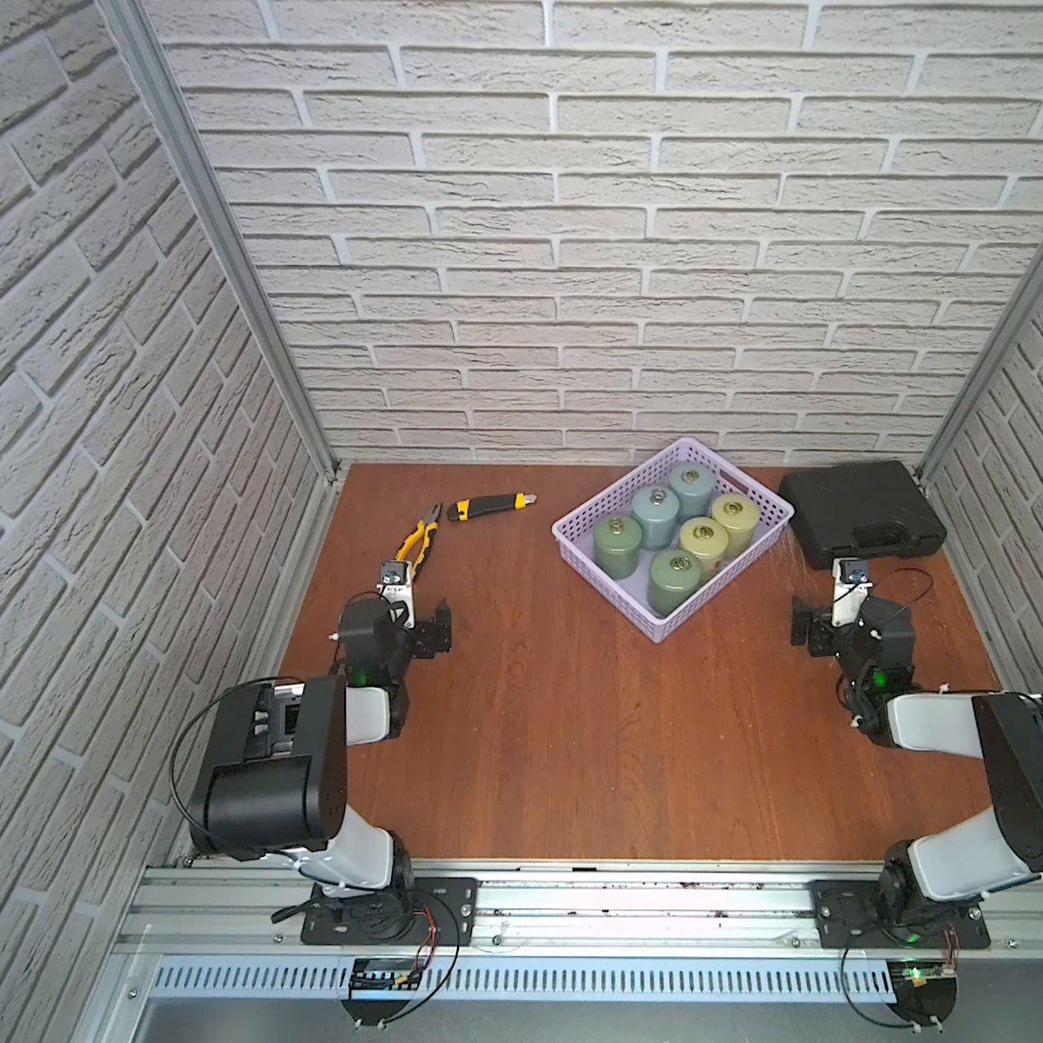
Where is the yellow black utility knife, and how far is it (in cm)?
(483, 503), 115.4 cm
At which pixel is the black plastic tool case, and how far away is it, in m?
(854, 511), 1.097 m
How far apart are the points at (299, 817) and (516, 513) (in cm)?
74.7
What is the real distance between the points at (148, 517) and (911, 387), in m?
1.19
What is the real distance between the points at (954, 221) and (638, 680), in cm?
80.8
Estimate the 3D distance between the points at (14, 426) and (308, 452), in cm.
61.7
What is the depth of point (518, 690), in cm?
94.0
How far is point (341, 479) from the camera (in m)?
1.22
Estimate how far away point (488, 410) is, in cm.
116.9
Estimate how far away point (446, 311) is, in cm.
101.5
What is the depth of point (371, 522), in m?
1.15
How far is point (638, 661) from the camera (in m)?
0.98
